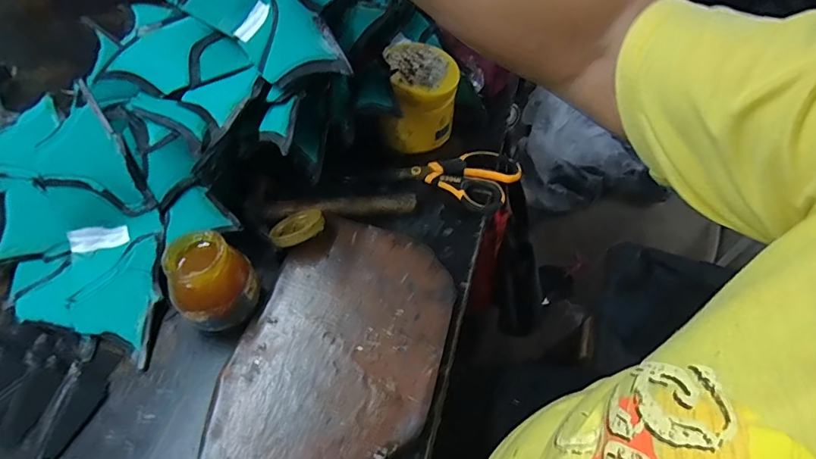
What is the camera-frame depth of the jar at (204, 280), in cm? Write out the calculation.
Edge pixels: (210, 230), (210, 331)
Real size parallel to the image plane ≈ 9.1 cm
Apparent size = 331 - 230 = 101 px
Focal length ≈ 450 px
Depth = focal length × real size / apparent size = 450 × 9.1 / 101 = 40.5 cm
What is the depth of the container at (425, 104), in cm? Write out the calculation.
Edge pixels: (420, 42), (420, 153)
Real size parallel to the image plane ≈ 13.4 cm
Apparent size = 153 - 42 = 111 px
Depth = focal length × real size / apparent size = 450 × 13.4 / 111 = 54.3 cm
